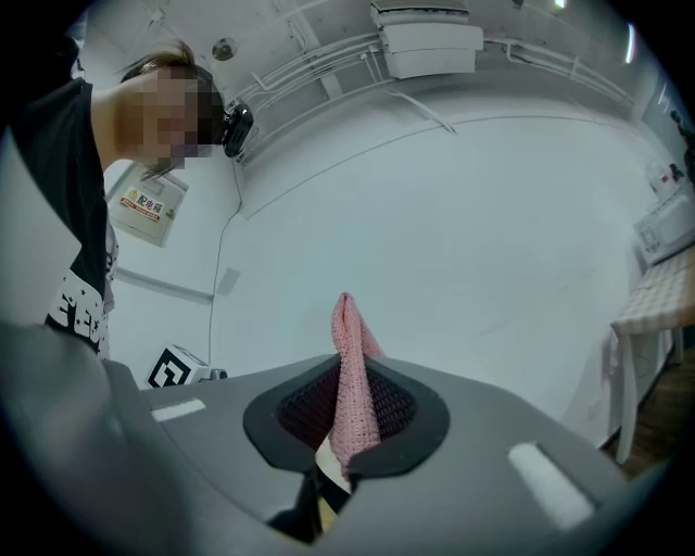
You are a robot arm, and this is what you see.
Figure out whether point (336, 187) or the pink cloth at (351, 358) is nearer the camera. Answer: pink cloth at (351, 358)
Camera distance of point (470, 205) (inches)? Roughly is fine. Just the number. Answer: 24
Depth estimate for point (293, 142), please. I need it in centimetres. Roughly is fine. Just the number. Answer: 133
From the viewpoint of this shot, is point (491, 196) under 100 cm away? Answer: yes
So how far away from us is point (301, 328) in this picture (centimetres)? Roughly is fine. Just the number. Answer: 72
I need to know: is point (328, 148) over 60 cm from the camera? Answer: yes
